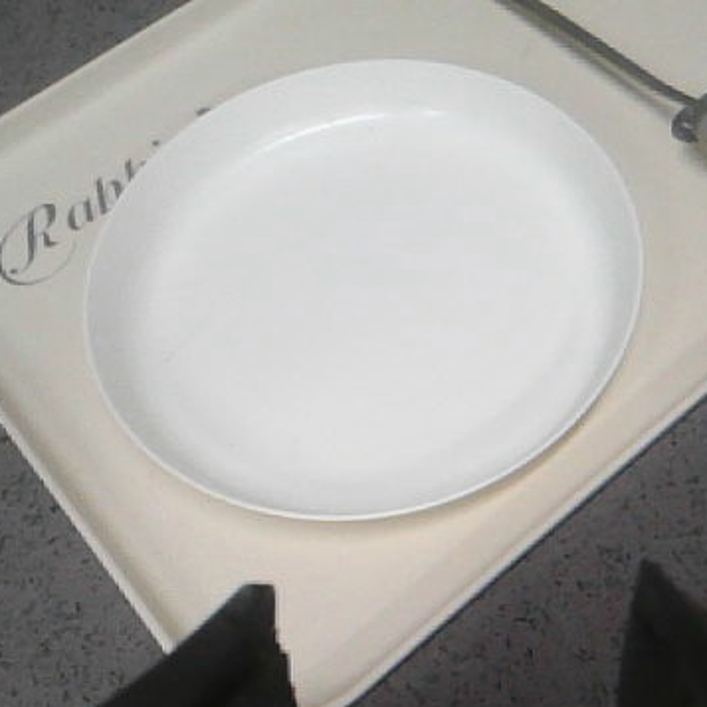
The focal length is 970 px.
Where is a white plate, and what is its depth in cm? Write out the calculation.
Position in the image: (365, 292)
Opposite edges: (88, 290), (638, 290)
Apparent size = 638 - 88 = 550 px
Real size ≈ 18.4 cm
Distance = focal length · real size / apparent size = 970 · 18.4 / 550 = 32.5 cm
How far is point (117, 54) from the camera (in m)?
0.397
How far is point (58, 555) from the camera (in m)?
0.305
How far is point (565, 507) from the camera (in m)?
0.292
